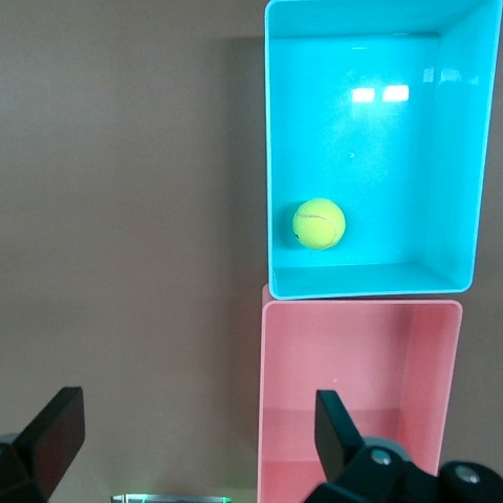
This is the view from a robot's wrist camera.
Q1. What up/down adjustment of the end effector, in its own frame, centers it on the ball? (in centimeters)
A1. up by 5.7

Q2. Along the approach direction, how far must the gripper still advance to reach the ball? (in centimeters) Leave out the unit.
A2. 34.0

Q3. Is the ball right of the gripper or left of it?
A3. right

